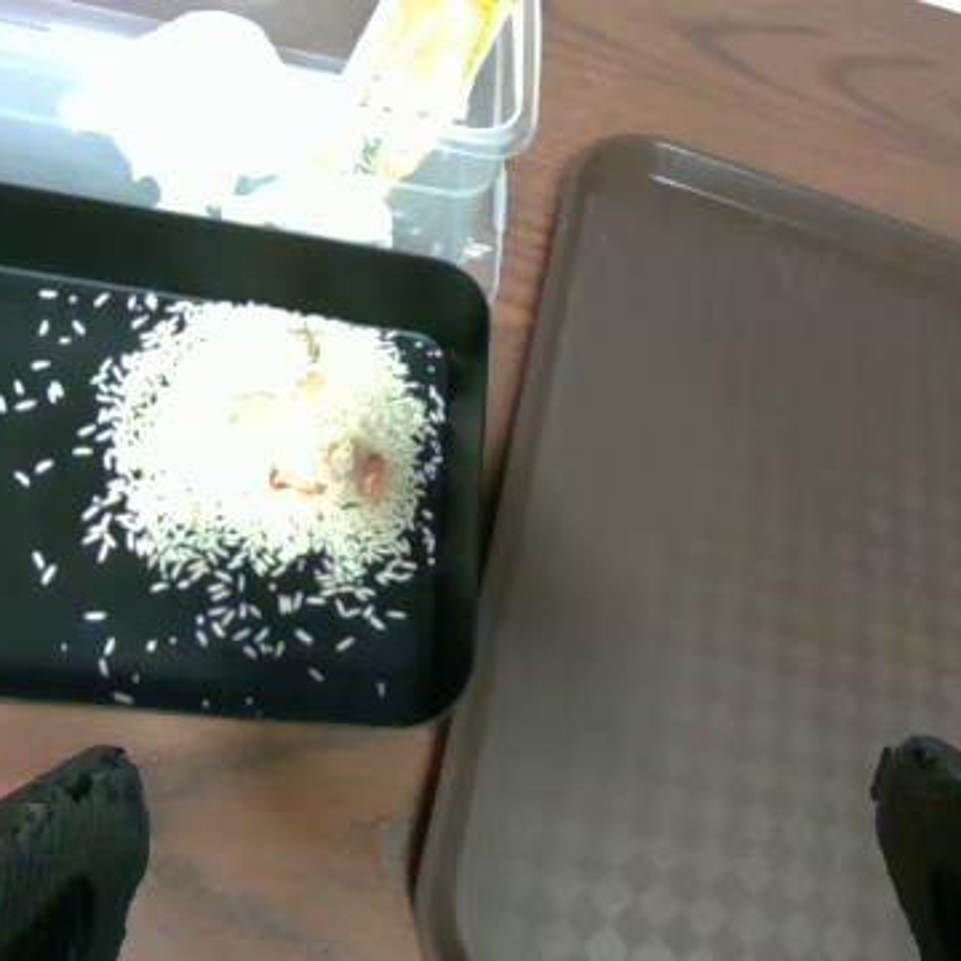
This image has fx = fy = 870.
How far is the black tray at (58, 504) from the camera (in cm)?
31.7
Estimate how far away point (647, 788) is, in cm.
31.9
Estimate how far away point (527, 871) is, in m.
0.297
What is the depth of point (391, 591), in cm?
32.6
